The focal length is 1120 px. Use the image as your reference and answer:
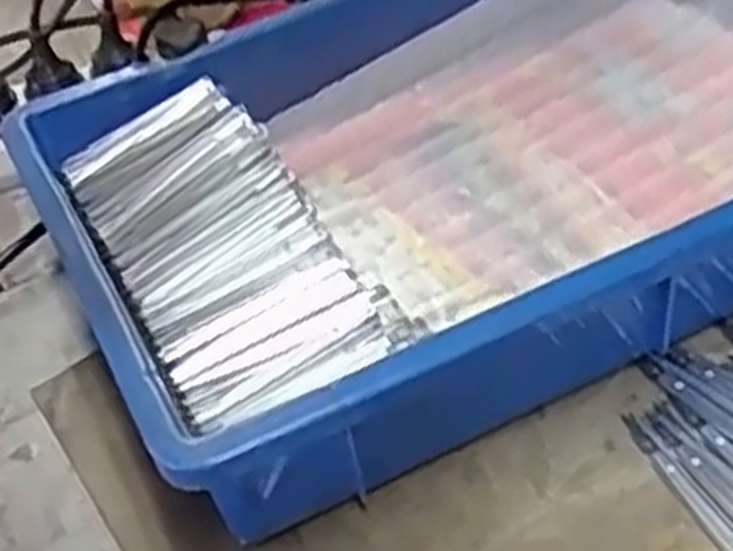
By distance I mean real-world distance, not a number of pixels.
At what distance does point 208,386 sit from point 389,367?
10.9 cm

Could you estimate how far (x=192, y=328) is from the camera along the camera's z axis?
1.624 feet

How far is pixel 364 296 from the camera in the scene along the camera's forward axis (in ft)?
1.614

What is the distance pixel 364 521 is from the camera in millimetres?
450

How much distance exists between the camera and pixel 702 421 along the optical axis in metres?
0.452

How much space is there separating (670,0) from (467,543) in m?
0.383

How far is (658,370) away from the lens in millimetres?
483

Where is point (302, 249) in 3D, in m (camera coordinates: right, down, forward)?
(-0.028, -0.011, 0.499)

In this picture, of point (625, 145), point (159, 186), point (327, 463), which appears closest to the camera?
point (327, 463)

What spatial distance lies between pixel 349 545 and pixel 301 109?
0.908ft

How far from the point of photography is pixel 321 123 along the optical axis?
639 millimetres

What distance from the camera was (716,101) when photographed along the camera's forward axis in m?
0.613

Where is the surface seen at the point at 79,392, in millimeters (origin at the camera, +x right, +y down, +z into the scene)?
(-136, 56, 528)

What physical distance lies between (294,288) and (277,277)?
10 mm

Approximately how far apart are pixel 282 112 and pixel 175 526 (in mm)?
256

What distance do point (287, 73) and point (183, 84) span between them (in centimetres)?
5.7

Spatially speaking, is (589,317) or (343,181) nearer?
(589,317)

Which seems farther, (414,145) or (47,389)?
(414,145)

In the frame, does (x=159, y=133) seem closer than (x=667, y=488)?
No

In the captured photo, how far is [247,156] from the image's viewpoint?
511mm

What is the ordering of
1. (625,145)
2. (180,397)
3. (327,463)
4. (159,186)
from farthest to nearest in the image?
(625,145)
(159,186)
(180,397)
(327,463)

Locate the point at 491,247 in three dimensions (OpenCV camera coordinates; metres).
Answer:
(0.061, -0.013, 0.551)

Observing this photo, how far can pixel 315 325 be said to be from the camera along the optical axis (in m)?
0.482
